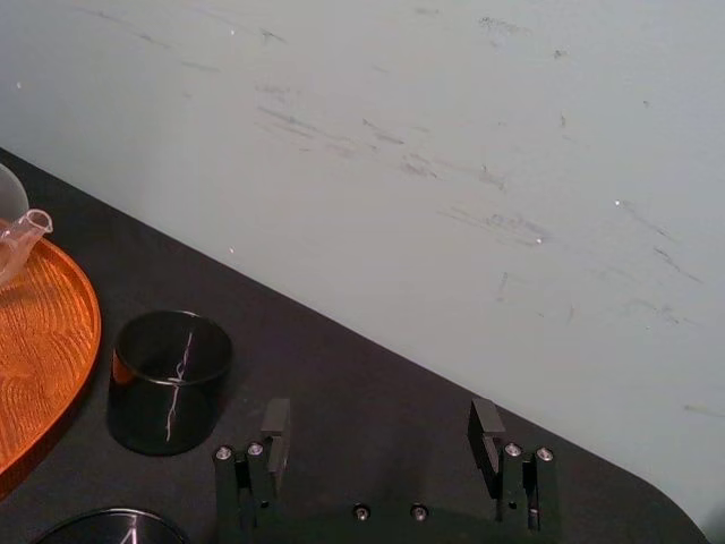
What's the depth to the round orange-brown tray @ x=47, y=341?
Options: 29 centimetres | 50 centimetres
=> 29 centimetres
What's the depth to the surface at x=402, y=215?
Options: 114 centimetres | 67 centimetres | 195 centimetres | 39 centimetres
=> 39 centimetres
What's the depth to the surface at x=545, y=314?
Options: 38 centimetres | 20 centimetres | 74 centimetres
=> 38 centimetres
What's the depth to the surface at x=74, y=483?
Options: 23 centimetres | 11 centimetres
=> 23 centimetres
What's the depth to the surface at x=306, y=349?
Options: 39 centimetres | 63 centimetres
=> 39 centimetres
